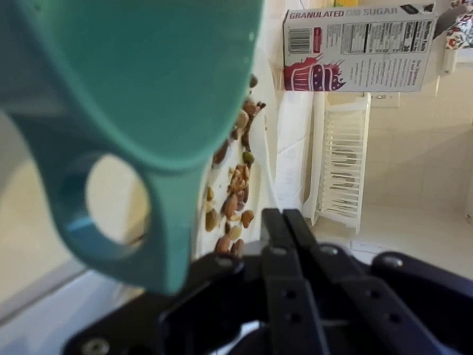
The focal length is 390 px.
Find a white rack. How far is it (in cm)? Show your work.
Pixel: (332, 202)
Opposite edges: (331, 219), (341, 104)
Size in the image = sqrt((341 - 331)**2 + (219 - 104)**2) = 115 px
Actual size ~ 30.9 cm
Distance = focal length * actual size / size in the image = 390 * 30.9 / 115 = 104.8 cm
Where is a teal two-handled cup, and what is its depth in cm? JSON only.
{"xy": [114, 75], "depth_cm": 9.9}
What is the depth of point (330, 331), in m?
0.092
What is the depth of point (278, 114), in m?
0.519
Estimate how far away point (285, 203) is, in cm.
69.0
